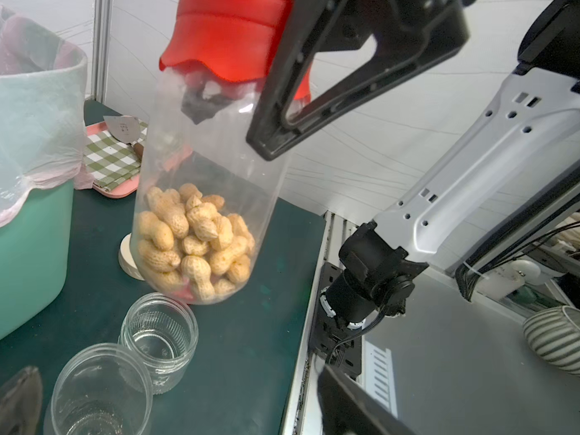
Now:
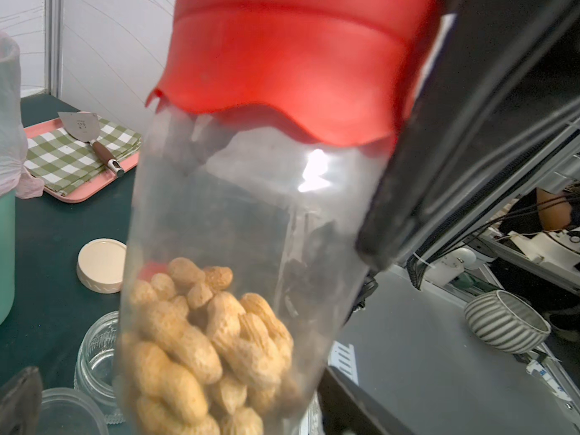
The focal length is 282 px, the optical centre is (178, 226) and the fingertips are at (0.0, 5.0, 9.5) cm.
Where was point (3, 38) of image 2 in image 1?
[74, 49]
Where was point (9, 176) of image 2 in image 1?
[74, 165]
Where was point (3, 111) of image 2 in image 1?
[74, 108]
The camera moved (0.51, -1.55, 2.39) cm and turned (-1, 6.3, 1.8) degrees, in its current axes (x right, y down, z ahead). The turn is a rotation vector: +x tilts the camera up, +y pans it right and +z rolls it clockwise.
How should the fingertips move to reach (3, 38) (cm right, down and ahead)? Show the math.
Match in image 1: (74, 49)
Lens distortion: small
With the camera's turn undone = (74, 49) rotated by (1, -6.3, -1.8) degrees = (30, 37)
Parallax in x = 30 - 3 = 27 px
Pixels from centre = 30 - 178 = -148 px
Depth = (focal length · move right - pixels from centre · move ahead) / parallax = (282 · 0.51 - (-148) · 2.39) / 27 = (143.82 - (-353.72)) / 27 = 497.54 / 27 = 18.4 cm
Right of the camera ≈ -11.4 cm
Down from the camera ≈ -11.5 cm
From the fingertips = (right, down, depth) - fingertips = (-11.4, -11.5, 18.4) - (0.0, 5.0, 9.5) = (-11.4, -16.5, 8.9) cm
Between the fingers? no
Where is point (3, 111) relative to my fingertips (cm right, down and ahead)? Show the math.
Match in image 1: (74, 108)
Lens distortion: small
With the camera's turn undone = (74, 108) rotated by (1, -6.3, -1.8) degrees = (32, 100)
Parallax in x = 32 - 3 = 29 px
Pixels from centre = 32 - 178 = -146 px
Depth = (focal length · move right - pixels from centre · move ahead) / parallax = (282 · 0.51 - (-146) · 2.39) / 29 = (143.82 - (-348.94)) / 29 = 492.76 / 29 = 17.0 cm
Right of the camera ≈ -10.6 cm
Down from the camera ≈ -6.5 cm
From the fingertips = (right, down, depth) - fingertips = (-10.6, -6.5, 17.0) - (0.0, 5.0, 9.5) = (-10.6, -11.5, 7.5) cm
Between the fingers? no
